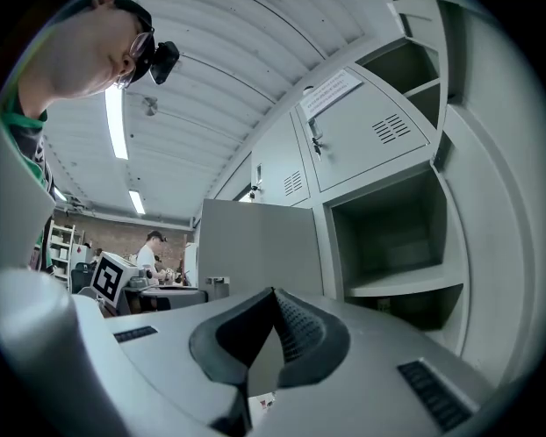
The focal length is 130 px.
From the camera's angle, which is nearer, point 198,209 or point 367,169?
point 367,169

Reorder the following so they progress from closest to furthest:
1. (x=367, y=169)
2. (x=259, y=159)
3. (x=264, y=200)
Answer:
(x=367, y=169) → (x=264, y=200) → (x=259, y=159)

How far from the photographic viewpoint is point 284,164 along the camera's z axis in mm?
448

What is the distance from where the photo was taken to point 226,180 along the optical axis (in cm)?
231.9

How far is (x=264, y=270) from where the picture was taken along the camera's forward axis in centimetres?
23.0

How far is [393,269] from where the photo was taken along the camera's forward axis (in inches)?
14.55

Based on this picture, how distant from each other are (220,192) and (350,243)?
105.31 inches

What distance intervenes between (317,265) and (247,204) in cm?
20.4

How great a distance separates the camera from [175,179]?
7.689 feet

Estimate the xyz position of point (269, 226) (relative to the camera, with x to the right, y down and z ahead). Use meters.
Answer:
(-0.006, 0.017, 0.263)

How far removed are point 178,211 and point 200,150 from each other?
2.900 meters

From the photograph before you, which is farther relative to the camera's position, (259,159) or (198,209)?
(198,209)

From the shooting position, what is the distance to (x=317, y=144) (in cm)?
32.4

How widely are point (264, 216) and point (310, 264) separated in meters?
0.146

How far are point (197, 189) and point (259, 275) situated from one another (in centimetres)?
319.0

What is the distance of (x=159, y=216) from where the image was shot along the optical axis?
12.249ft

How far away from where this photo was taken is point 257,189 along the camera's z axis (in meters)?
0.559

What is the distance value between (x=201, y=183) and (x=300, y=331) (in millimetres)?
3126

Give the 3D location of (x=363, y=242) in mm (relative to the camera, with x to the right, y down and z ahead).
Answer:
(422, 110, 540)

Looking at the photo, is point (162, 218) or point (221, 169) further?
point (162, 218)

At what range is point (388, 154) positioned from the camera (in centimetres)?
20.2

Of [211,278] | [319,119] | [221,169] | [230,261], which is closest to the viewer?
[211,278]

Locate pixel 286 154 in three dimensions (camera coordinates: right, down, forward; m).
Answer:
(0.048, -0.228, 0.449)
